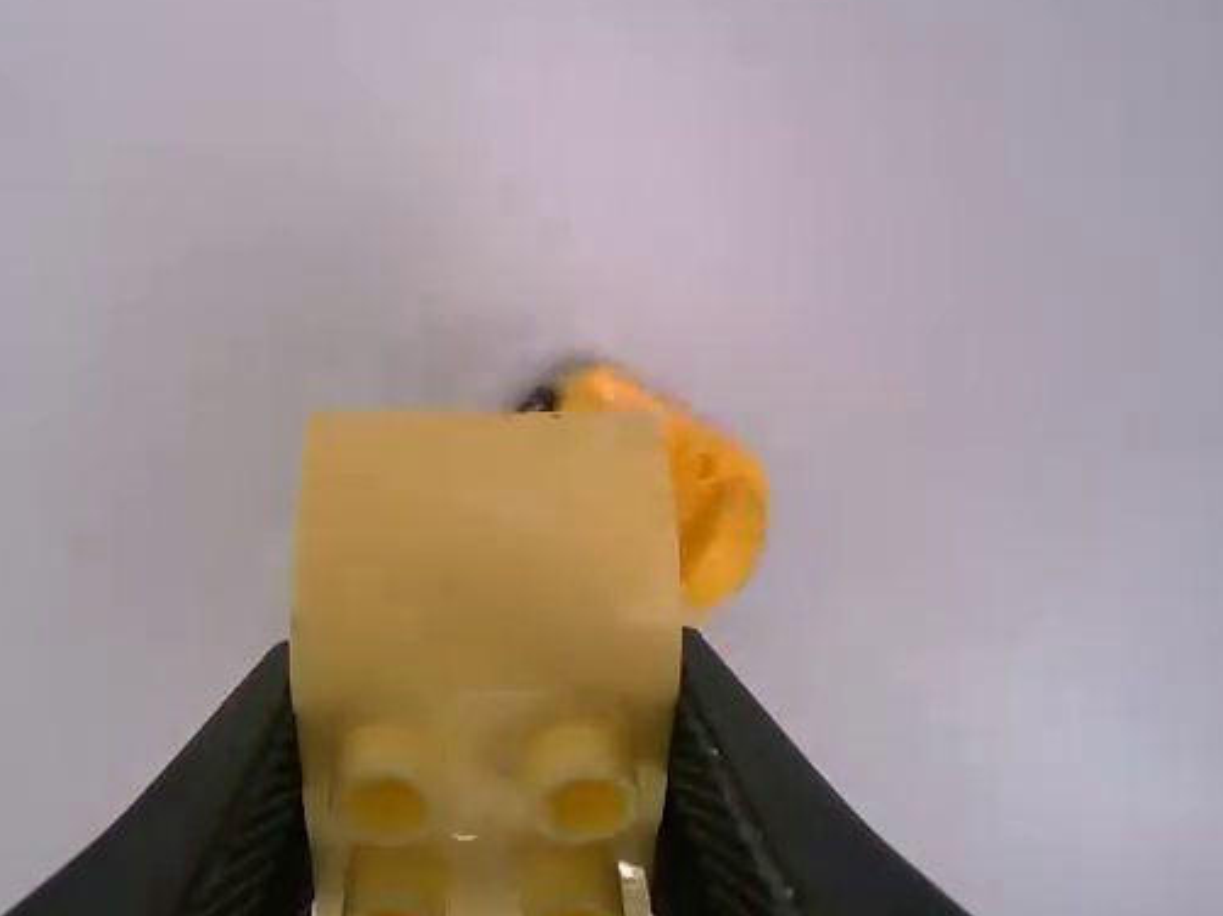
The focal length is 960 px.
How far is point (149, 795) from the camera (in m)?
0.06
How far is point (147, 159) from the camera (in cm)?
22.2
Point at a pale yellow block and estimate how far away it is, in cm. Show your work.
Position in the image: (488, 615)
Edges: (293, 666), (678, 666)
Apparent size = 678 - 293 = 385 px
Real size ≈ 3.3 cm
Depth = focal length × real size / apparent size = 960 × 3.3 / 385 = 8.2 cm
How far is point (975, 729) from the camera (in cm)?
25.5
